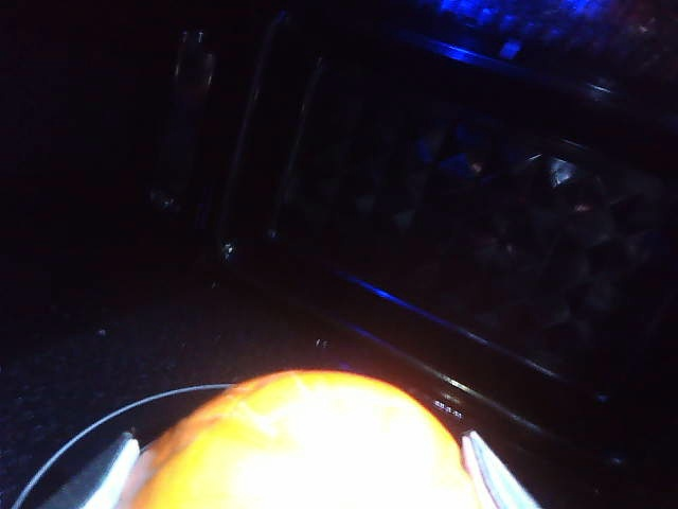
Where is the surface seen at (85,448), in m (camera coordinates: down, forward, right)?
(0.072, 0.177, -0.095)

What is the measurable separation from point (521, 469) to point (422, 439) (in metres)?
0.16

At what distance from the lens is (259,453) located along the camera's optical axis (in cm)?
8.6

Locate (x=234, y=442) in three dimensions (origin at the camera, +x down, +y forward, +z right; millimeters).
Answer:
(34, 88, -20)

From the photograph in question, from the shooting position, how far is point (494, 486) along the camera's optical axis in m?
0.08

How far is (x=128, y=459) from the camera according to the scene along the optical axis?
9.0 cm

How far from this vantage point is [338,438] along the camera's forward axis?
9.0cm

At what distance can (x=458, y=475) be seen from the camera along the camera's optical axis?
3.54 inches

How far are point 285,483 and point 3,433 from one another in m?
0.14

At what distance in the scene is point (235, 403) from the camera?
0.320 feet

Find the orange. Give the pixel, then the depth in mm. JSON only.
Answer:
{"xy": [302, 439], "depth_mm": 89}

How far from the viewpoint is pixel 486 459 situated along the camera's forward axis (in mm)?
90

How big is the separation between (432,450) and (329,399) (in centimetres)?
2.2

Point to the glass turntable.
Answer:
(74,451)

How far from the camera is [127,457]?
0.294 feet
